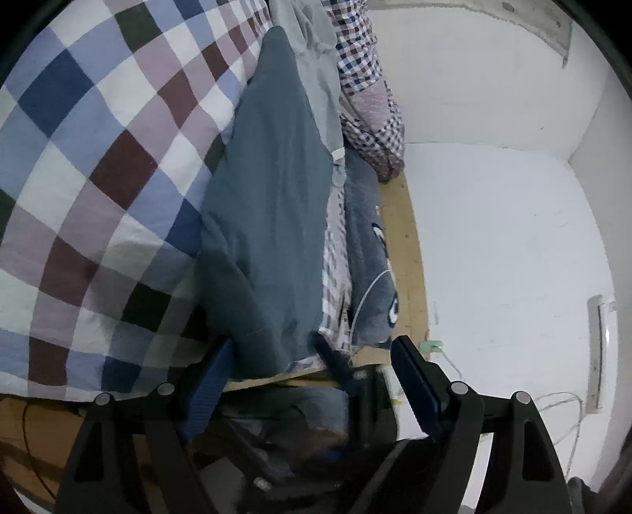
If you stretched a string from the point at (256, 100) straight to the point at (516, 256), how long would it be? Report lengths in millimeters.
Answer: 1652
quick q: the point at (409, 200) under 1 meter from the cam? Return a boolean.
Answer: false
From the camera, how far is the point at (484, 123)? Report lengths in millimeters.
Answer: 1195
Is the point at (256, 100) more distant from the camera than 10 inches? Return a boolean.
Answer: false
